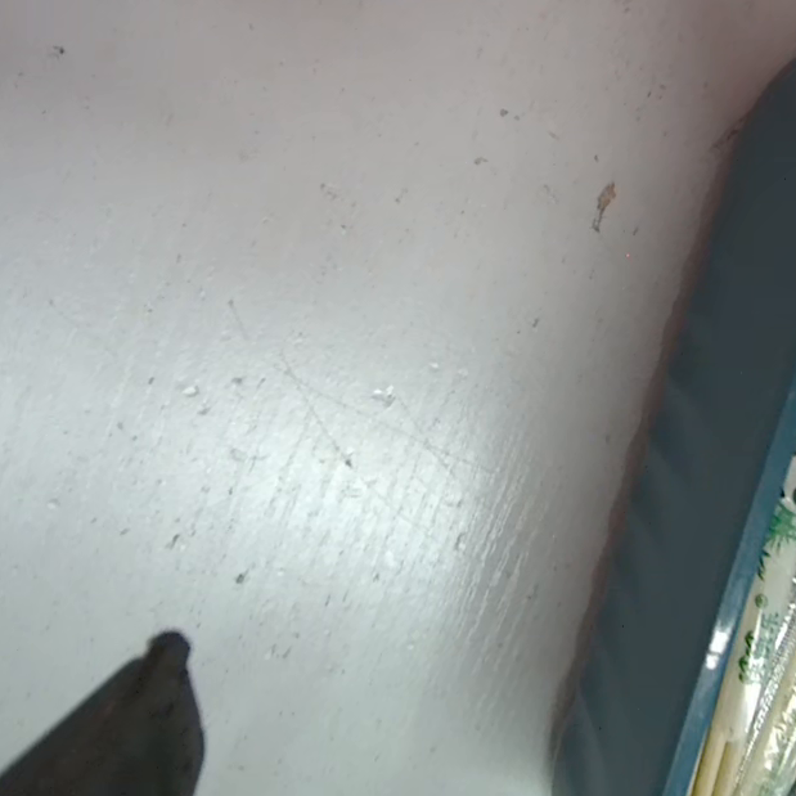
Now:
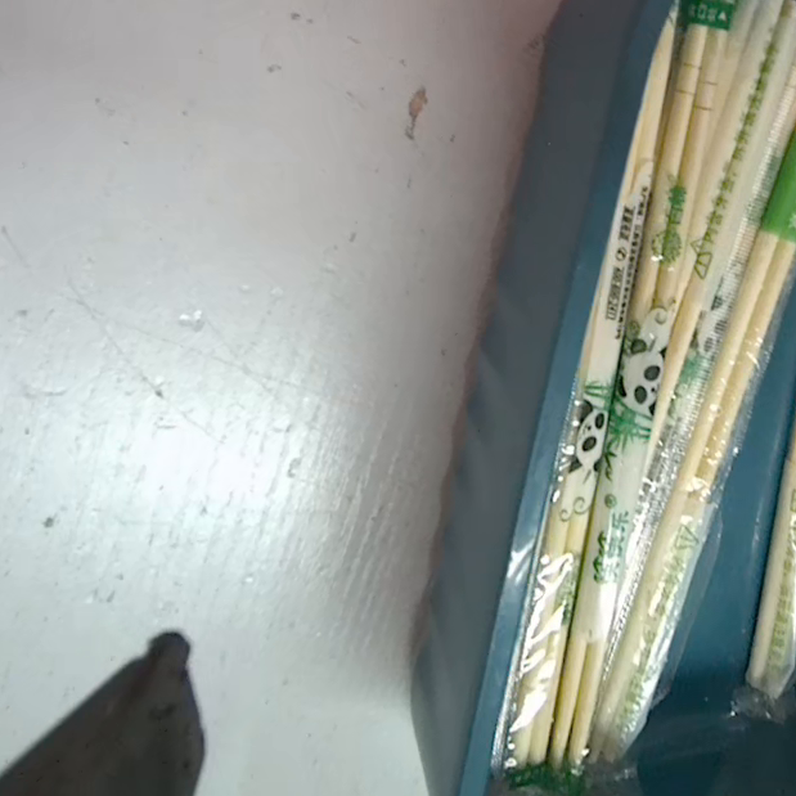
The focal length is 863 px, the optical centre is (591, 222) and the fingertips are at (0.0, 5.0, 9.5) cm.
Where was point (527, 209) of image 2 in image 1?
[709, 303]
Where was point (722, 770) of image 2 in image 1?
out of view
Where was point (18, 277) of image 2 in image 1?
[238, 347]
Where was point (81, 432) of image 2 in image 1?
[277, 496]
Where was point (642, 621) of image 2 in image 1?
[777, 725]
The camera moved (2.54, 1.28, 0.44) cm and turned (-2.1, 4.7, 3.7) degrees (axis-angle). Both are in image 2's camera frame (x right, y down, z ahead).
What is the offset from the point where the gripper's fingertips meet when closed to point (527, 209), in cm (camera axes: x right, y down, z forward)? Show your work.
In image 1: (709, 303)
Lens distortion: small
Without the rotation = (709, 303) rotated by (2.1, -4.7, -3.7) degrees = (641, 265)
Disparity in x = 641 - 527 = 114 px
Pixels from centre = 641 - 591 = 50 px
Depth = (focal length * move right - pixels from centre * move ahead) / disparity = (863 * 2.54 - 50 * 0.44) / 114 = (2192.02 - 22) / 114 = 2170.02 / 114 = 19.0 cm
Right of the camera = (x - centre x) * depth / focal length = (527 - 591) * 19.0 / 863 = -1.4 cm
Down from the camera = (y - centre y) * depth / focal length = (209 - 222) * 19.0 / 863 = -0.3 cm
From the fingertips = (right, down, depth) - fingertips = (-1.4, -0.3, 19.0) - (0.0, 5.0, 9.5) = (-1.4, -5.3, 9.5) cm
If I closed now, would that point be between the fingertips? no
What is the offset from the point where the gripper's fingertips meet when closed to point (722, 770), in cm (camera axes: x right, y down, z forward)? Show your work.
In image 1: out of view, so can't triangulate
Estimated depth: about 26.4 cm
Right of the camera: about 4.0 cm
Down from the camera: about 15.7 cm
From the fingertips = (right, down, depth) - fingertips = (4.0, 15.7, 26.4) - (0.0, 5.0, 9.5) = (4.0, 10.7, 16.9) cm
If I closed now, would that point be between the fingertips? no
